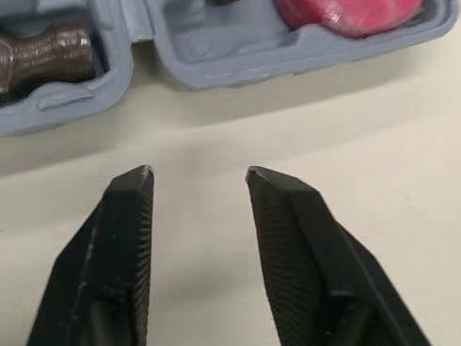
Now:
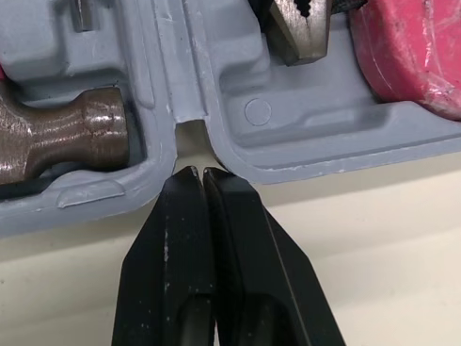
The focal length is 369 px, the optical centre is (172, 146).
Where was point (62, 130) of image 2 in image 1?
moved
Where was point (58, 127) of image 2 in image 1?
moved
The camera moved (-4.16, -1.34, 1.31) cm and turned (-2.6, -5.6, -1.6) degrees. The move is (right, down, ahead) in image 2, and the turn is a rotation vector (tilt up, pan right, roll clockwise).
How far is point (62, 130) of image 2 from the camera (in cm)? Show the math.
Same point in image 1: it moved, so can't triangulate
Depth by eye ≈ 9.3 cm
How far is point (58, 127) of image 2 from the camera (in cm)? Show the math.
Same point in image 1: it moved, so can't triangulate
Depth by eye ≈ 9.3 cm
